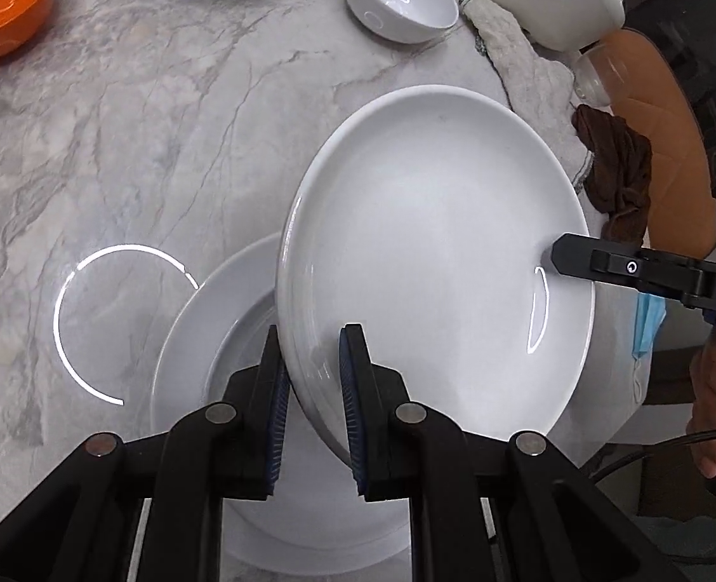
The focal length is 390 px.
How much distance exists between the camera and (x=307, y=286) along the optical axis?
0.402 ft

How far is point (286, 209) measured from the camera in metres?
0.243

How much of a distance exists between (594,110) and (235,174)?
1.528 feet

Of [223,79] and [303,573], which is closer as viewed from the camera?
[303,573]

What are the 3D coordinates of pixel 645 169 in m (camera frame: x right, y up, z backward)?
(0.390, 0.142, -0.403)

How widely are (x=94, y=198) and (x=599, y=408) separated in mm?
523

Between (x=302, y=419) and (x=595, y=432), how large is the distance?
36.3cm

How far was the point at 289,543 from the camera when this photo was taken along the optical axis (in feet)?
0.637

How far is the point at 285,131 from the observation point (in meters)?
0.250

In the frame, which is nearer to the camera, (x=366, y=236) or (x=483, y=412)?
(x=366, y=236)

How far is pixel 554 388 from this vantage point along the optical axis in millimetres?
168

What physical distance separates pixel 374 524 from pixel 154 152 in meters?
0.279

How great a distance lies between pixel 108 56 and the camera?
195 mm

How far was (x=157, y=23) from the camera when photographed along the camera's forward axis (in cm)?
21.3

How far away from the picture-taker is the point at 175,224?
21.0cm

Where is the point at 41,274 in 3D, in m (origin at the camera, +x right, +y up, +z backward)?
(-0.177, 0.003, -0.169)

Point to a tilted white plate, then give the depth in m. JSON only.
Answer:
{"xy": [442, 244], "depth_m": 0.158}

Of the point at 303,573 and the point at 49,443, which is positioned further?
the point at 303,573
